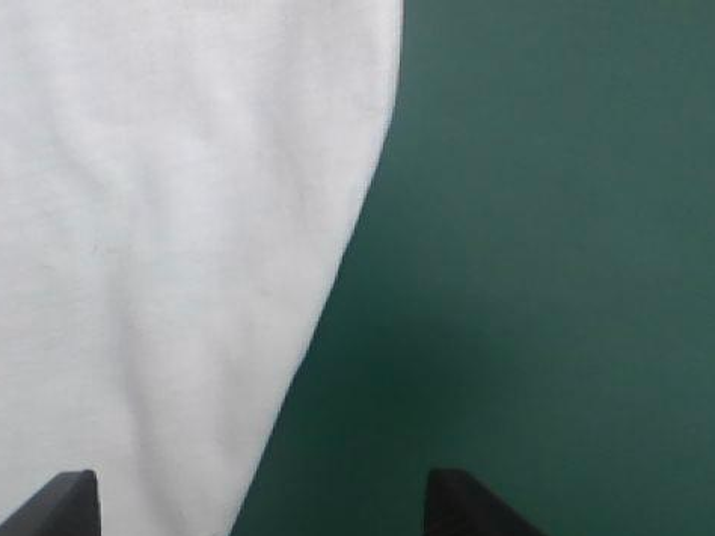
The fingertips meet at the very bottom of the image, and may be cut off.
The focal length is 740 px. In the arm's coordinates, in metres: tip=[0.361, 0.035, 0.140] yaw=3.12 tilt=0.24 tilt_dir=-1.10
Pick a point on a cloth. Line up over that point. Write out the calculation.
Cloth: at (38, 227)
Going straight down, the gripper lands at: (283, 415)
Gap right in the picture: about -0.062 m
Gap up in the picture: about 0.047 m
Picture right, in the arm's axes = (cos(yaw), sin(yaw)) = (cos(3.12), sin(3.12)) = (-1.000, 0.022)
Picture up, in the arm's axes = (-sin(yaw), cos(yaw)) = (-0.022, -1.000)
Move = gap right * picture right + gap up * picture up = -0.062 * (-1.000, 0.022) + 0.047 * (-0.022, -1.000) = (0.061, -0.048) m
Target = tip + move = (0.361, 0.035) + (0.061, -0.048) = (0.422, -0.013) m
Length of the move = sqrt(0.061^2 + (-0.048)^2) = 0.078 m
Lined up to begin with (within 0.02 m)? 0.078 >= 0.02, so no
